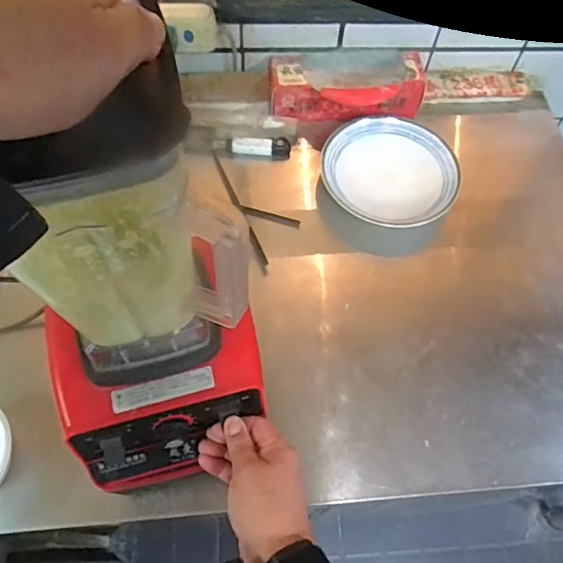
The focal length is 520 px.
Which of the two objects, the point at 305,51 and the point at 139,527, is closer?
the point at 305,51

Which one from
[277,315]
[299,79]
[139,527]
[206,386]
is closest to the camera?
[206,386]

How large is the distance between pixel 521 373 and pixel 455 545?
2.520 ft

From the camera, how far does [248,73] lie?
0.817 meters

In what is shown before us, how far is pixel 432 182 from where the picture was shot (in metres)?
0.749

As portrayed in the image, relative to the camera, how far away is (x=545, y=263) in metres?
0.716

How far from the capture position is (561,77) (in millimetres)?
875

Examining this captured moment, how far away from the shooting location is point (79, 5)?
0.193 metres

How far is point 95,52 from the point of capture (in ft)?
0.645

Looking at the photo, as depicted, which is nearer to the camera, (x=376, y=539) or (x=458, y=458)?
(x=458, y=458)

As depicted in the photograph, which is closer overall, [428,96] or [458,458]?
[458,458]

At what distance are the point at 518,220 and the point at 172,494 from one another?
0.587 m

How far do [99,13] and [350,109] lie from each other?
658 millimetres

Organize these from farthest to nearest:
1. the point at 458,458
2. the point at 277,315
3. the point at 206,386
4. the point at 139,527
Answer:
the point at 139,527
the point at 277,315
the point at 458,458
the point at 206,386

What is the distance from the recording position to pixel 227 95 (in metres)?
0.835

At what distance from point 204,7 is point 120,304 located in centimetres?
52.0

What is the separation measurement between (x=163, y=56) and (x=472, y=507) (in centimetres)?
129.6

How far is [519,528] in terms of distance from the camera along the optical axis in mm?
1263

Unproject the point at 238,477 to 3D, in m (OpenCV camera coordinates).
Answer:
(-0.036, 0.162, 0.432)

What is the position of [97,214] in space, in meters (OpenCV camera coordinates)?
(-0.093, -0.034, 0.265)

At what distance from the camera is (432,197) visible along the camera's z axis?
0.740m

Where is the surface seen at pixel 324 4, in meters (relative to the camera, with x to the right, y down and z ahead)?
(0.062, -0.404, 0.760)

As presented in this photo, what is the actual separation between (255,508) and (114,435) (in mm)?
142
